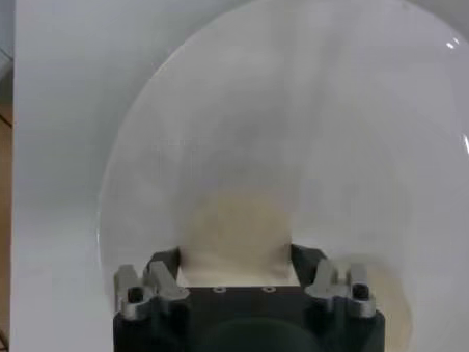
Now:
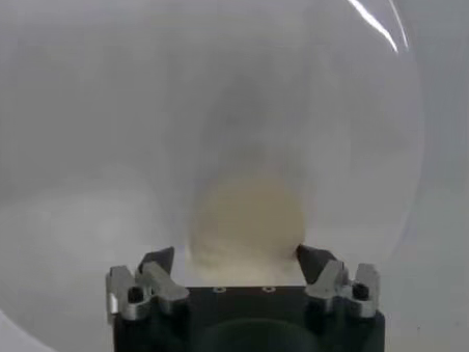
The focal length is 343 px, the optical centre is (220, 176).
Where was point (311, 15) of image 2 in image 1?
[437, 121]
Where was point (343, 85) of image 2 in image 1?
[457, 187]
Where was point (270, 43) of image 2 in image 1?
[396, 144]
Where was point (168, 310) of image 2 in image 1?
on the gripper
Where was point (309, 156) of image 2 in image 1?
[417, 248]
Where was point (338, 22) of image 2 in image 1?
[461, 130]
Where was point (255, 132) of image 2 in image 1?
[372, 223]
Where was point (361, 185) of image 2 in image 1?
[462, 279]
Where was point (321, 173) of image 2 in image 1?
[425, 265]
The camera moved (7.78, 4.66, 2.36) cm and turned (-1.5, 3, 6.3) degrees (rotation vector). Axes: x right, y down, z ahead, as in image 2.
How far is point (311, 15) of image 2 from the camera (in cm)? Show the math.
In image 1: (437, 121)
Lens distortion: small
Corrected for the turn = (437, 121) rotated by (1.5, -3, -6.3) degrees = (406, 92)
Disparity in x = 406 - 311 = 95 px
Pixels from centre = 406 - 220 = 186 px
Depth = (focal length * move right - pixels from centre * move ahead) / disparity = (343 * 7.78 - 186 * 2.36) / 95 = (2668.54 - 438.96) / 95 = 2229.58 / 95 = 23.5 cm
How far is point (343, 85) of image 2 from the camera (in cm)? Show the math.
In image 1: (457, 187)
Lens distortion: small
Corrected for the turn = (457, 187) rotated by (1.5, -3, -6.3) degrees = (431, 154)
Disparity in x = 431 - 343 = 88 px
Pixels from centre = 431 - 220 = 211 px
Depth = (focal length * move right - pixels from centre * move ahead) / disparity = (343 * 7.78 - 211 * 2.36) / 88 = (2668.54 - 497.96) / 88 = 2170.58 / 88 = 24.7 cm
